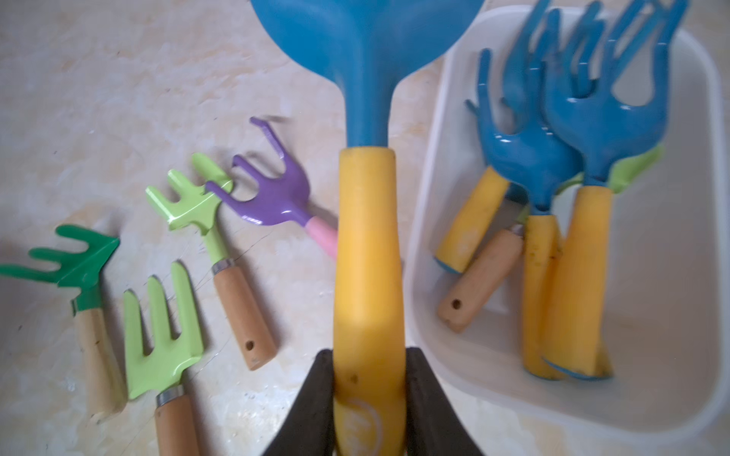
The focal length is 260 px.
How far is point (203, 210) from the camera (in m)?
0.247
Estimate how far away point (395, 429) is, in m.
0.065
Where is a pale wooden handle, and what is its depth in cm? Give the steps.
Pixel: (252, 333)
Opposite edges: (224, 269), (265, 363)
Size in the image = √((265 - 224)² + (363 - 269)²) = 103 px
Real size ≈ 8.0 cm
Distance = focal length · real size / size in the image = 260 · 8.0 / 103 = 20.2 cm
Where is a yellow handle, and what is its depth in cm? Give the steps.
Pixel: (472, 220)
Opposite edges: (447, 265), (499, 175)
Size in the image = √((499 - 447)² + (265 - 175)²) = 104 px
Real size ≈ 7.0 cm
Distance = focal length · real size / size in the image = 260 · 7.0 / 104 = 17.5 cm
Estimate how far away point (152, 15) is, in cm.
32.8
